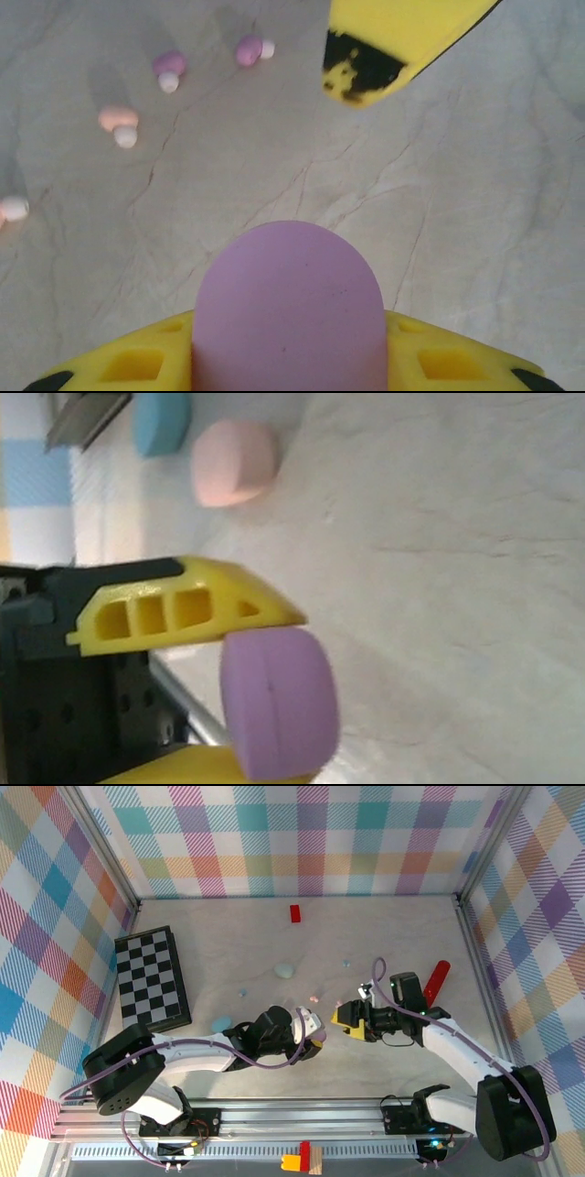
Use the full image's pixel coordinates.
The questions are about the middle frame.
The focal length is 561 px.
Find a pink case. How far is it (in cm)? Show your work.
Position in the image: (233, 462)
Endpoints: (235, 419), (235, 504)
Size in the image = 504 - 419 = 85 px
Real size ≈ 4.3 cm
Depth = focal length · real size / size in the image = 561 · 4.3 / 85 = 28.4 cm
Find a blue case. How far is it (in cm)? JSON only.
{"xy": [161, 416], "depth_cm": 36.0}
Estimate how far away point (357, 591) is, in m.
0.244
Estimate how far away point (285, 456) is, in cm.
27.9
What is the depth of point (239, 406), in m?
0.312
